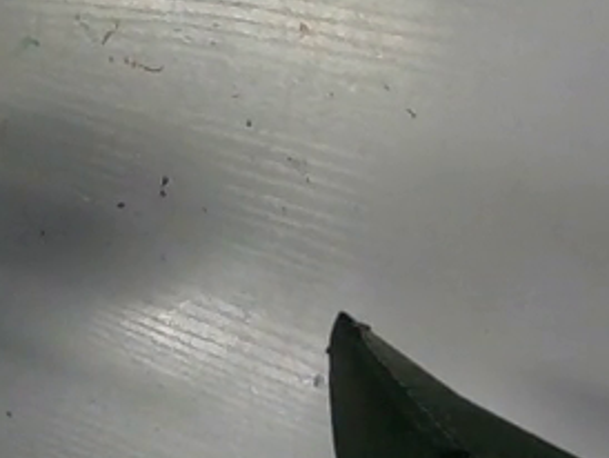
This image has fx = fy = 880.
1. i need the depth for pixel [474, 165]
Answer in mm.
243 millimeters
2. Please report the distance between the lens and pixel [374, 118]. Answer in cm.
25.0 centimeters
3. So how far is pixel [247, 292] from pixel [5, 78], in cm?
11.1 centimeters
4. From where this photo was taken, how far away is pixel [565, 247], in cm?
23.8 centimeters
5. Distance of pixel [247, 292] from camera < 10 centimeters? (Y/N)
N
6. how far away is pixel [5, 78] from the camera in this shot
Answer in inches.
11.2 inches
